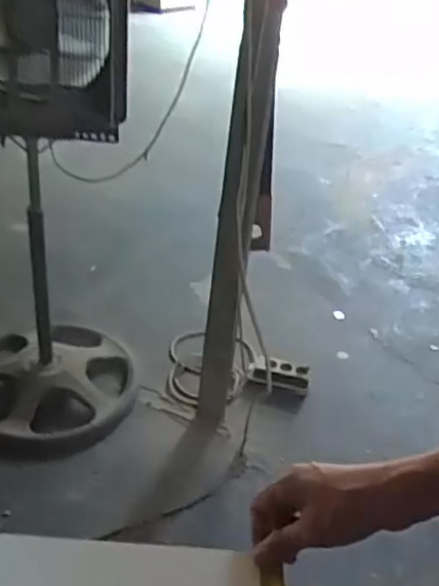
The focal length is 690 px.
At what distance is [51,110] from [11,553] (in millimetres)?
1176

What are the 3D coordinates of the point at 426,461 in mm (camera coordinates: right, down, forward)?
(144, 117, 476)

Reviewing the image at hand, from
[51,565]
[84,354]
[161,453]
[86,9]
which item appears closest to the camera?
[51,565]

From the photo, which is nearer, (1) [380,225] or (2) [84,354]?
(2) [84,354]

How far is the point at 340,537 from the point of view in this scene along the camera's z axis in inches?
19.96

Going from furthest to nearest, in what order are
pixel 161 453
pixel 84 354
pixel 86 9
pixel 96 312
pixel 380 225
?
1. pixel 380 225
2. pixel 96 312
3. pixel 84 354
4. pixel 161 453
5. pixel 86 9

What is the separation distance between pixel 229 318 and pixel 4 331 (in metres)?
0.661

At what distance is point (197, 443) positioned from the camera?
5.642ft

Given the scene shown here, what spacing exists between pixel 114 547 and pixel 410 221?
2423mm

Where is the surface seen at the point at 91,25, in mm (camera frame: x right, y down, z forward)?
(-273, -573, 1520)

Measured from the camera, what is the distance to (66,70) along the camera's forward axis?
4.983 feet

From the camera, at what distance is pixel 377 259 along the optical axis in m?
2.572

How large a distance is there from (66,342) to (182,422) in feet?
1.387

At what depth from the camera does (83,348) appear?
1.931m

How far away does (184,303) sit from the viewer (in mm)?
2301

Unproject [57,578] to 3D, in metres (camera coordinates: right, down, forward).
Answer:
(-0.127, 0.224, 0.540)

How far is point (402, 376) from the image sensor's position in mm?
2007

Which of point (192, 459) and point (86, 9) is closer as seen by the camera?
point (86, 9)

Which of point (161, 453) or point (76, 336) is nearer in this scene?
point (161, 453)

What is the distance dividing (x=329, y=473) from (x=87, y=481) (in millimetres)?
1196

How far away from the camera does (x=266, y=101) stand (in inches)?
51.79

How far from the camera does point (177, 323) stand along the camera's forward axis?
230.5cm

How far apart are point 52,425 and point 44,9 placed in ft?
3.180
